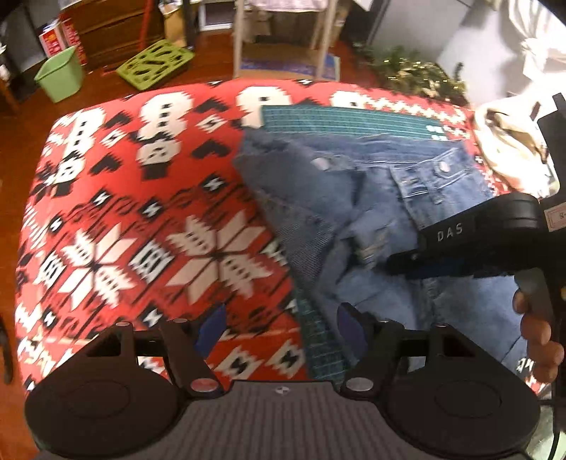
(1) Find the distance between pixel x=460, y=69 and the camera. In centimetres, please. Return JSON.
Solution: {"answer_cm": 104.9}
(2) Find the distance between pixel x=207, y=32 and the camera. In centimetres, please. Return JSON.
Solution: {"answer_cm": 112.4}
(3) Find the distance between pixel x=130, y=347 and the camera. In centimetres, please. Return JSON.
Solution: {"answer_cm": 7.4}
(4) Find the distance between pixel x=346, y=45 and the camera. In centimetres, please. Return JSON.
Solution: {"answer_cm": 119.2}
